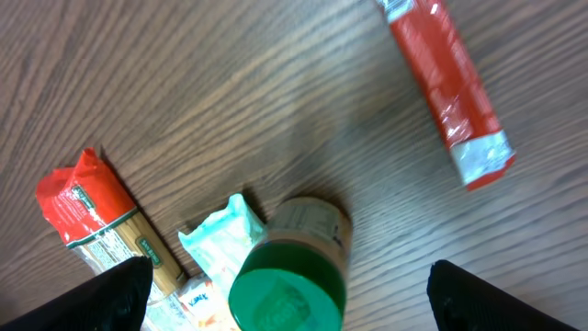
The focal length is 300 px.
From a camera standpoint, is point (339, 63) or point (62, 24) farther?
point (62, 24)

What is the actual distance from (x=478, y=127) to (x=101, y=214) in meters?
0.287

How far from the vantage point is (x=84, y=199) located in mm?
246

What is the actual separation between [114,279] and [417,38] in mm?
174

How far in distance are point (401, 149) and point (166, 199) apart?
0.660 feet

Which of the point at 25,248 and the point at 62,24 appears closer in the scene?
the point at 62,24

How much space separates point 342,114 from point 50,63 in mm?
243

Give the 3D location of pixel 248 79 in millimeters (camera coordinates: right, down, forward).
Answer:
(-30, -59, 207)

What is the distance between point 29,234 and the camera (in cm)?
33.8

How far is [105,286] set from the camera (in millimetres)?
73

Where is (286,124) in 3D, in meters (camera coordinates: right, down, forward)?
(-0.004, -0.028, 0.212)

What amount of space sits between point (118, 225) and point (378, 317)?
0.237 meters

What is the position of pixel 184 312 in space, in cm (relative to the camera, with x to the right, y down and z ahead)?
(-10.0, 13.8, 27.6)

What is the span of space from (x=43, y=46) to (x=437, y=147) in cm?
31.1

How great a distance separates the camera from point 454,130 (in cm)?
17.6

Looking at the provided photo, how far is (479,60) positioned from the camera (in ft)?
0.552

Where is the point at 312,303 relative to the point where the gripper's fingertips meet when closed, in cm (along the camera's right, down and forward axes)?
(1.1, 3.8, 6.1)

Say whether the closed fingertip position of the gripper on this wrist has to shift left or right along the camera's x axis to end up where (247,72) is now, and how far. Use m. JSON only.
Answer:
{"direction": "left", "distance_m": 0.030}

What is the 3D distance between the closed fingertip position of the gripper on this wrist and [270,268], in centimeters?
6.6

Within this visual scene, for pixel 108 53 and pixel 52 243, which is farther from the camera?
pixel 52 243

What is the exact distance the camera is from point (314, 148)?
0.213 m

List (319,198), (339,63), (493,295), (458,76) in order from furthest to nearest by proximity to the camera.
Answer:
(319,198) → (339,63) → (458,76) → (493,295)

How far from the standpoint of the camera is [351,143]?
0.205 m

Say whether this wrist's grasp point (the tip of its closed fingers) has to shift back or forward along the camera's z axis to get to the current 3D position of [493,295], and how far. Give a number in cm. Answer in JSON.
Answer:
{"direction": "back", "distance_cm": 2.7}

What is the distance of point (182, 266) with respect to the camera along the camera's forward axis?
0.959ft

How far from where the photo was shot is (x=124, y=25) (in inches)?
8.48

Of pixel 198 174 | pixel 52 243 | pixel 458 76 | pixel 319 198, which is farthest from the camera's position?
pixel 52 243
